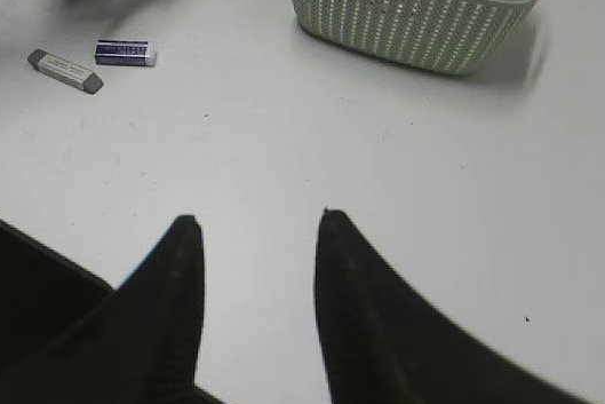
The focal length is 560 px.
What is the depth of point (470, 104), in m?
0.466
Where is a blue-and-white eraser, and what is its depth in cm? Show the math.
Position in the image: (112, 53)
Edge pixels: (95, 52), (156, 54)
Span in pixels = sqrt((156 - 95)**2 + (54 - 52)**2) = 61 px
Physical span ~ 5.0 cm
Distance = focal length * physical span / span in pixels = 560 * 5.0 / 61 = 45.9 cm
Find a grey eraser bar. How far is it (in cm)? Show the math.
Position in the image: (72, 74)
Edge pixels: (29, 55), (101, 87)
Span in pixels = sqrt((101 - 29)**2 + (87 - 55)**2) = 79 px
Physical span ~ 6.7 cm
Distance = focal length * physical span / span in pixels = 560 * 6.7 / 79 = 47.5 cm
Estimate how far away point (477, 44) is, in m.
0.444
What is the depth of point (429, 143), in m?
0.437
